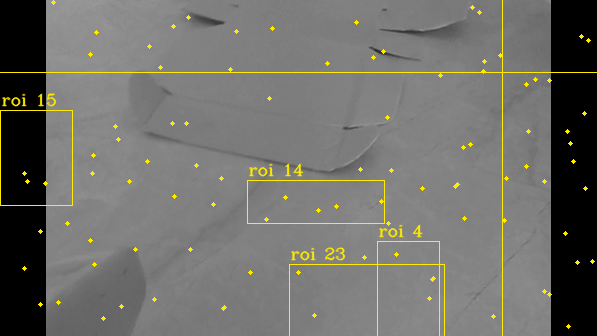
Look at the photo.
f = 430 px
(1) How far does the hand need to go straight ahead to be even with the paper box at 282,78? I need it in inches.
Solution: about 10.6 inches
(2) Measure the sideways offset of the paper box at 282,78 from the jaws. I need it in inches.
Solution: 2.3 inches to the left
